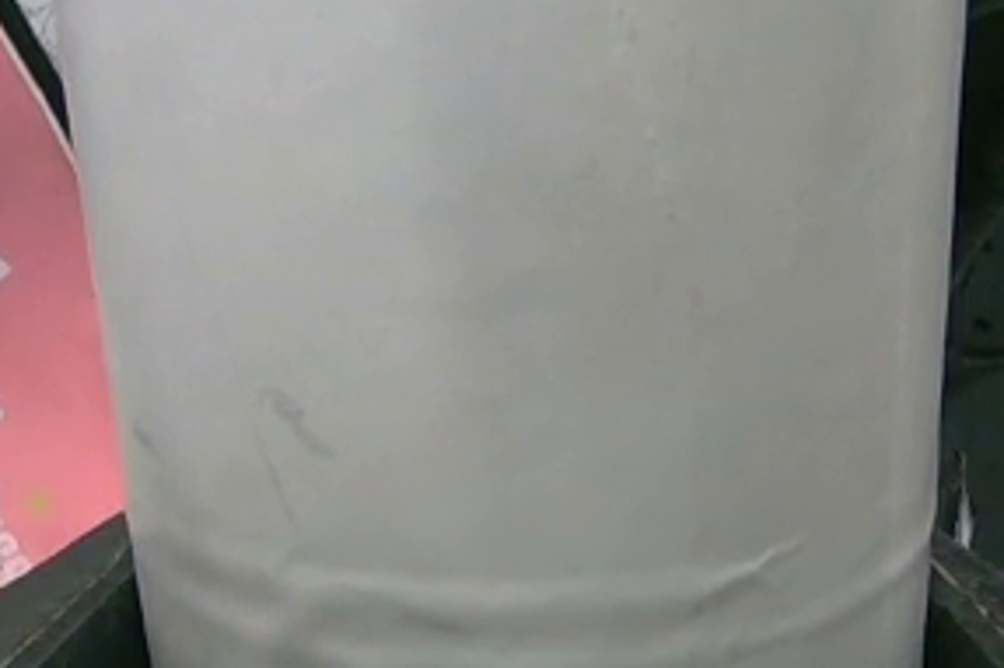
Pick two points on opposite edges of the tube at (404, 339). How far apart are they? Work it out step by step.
Real size ≈ 5.7 cm
Edges: (110, 339), (942, 339)
Apparent size = 942 - 110 = 832 px
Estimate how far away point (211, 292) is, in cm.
8.4
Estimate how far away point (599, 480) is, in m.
0.082
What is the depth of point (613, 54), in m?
0.074
